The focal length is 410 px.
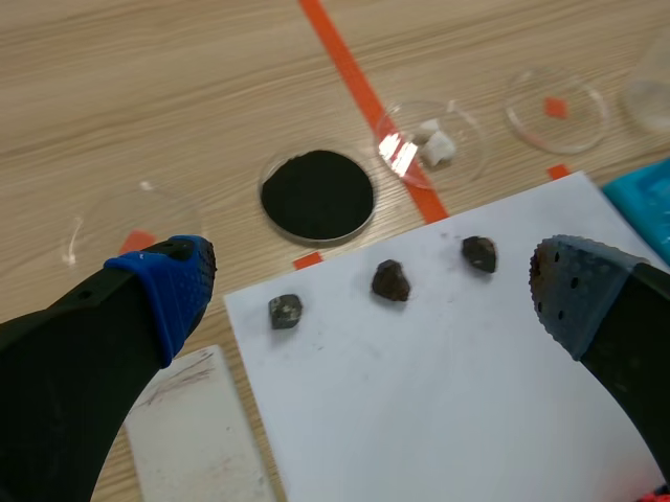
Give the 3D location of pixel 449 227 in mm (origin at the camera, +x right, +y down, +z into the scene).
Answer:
(82, -23, 305)

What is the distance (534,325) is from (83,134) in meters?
0.37

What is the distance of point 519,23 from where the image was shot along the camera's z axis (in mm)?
405

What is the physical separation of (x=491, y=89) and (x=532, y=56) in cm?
6.5

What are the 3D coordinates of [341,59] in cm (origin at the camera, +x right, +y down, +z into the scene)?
(0.3, -18.1, 37.0)

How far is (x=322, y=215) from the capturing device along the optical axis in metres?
0.30

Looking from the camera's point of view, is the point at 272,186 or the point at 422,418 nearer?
the point at 422,418

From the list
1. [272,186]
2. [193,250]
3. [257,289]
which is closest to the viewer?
[193,250]

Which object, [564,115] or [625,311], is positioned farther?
[564,115]

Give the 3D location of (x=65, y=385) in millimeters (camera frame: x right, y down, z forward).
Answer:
(-45, 21, 67)

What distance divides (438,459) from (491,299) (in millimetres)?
110

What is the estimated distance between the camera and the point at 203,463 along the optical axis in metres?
0.22

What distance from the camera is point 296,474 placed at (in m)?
0.23

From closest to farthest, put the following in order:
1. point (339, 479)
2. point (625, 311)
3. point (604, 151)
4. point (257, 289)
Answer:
point (625, 311)
point (339, 479)
point (257, 289)
point (604, 151)

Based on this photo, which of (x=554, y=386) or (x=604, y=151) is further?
(x=604, y=151)

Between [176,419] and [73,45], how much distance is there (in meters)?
0.34

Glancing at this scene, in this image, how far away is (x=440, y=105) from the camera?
1.164ft

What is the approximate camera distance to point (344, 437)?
0.796ft

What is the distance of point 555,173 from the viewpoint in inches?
13.09

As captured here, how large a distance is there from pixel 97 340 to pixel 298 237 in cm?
22.1

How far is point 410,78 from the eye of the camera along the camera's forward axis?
0.36 meters

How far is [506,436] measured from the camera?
0.25m

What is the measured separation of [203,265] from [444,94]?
12.52 inches
